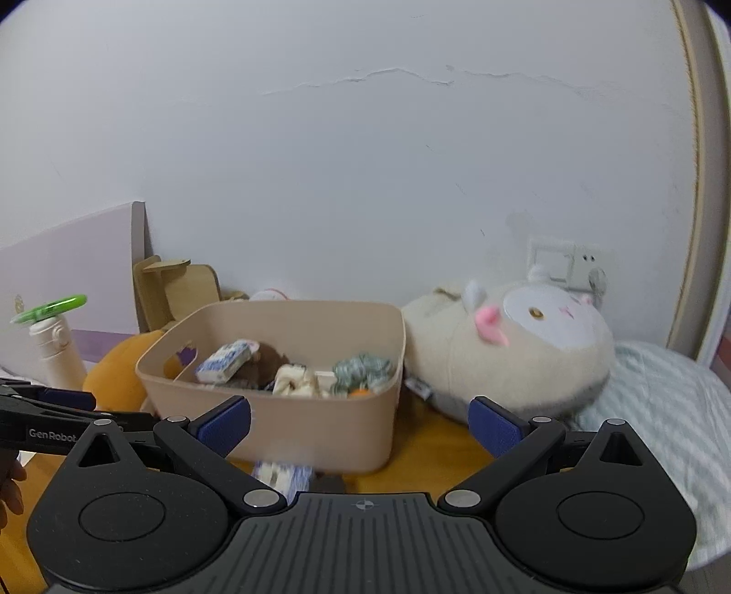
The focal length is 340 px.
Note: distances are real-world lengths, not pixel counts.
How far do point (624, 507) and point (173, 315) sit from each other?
0.799 m

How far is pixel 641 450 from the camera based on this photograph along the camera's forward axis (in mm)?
63

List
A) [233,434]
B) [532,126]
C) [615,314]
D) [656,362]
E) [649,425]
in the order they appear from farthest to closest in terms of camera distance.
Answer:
1. [615,314]
2. [532,126]
3. [656,362]
4. [649,425]
5. [233,434]

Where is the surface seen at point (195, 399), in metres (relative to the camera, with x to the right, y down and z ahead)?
(-0.161, 0.074, 0.290)

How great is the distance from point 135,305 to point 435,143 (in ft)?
2.206

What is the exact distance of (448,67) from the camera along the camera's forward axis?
427 mm

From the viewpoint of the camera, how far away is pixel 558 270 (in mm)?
534

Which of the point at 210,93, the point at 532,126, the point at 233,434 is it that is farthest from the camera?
the point at 210,93

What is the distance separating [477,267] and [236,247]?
1.487 feet

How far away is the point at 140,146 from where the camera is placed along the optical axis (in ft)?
1.816

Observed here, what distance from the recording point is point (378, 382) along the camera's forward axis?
41.5 centimetres

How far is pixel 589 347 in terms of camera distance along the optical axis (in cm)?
32.3

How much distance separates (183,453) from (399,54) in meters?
0.596

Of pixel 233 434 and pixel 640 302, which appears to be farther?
pixel 640 302

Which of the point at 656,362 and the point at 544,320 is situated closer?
the point at 544,320

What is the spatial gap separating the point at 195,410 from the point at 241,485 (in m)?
0.285

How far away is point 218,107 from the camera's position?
505 millimetres

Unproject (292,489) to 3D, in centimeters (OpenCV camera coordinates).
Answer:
(-7.0, 15.9, 29.1)

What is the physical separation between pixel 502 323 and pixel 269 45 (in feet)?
1.946

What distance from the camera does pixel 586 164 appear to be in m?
0.450

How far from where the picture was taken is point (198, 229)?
619 millimetres

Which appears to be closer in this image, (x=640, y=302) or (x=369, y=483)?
(x=369, y=483)

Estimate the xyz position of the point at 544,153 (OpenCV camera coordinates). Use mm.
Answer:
(296, -278, 460)
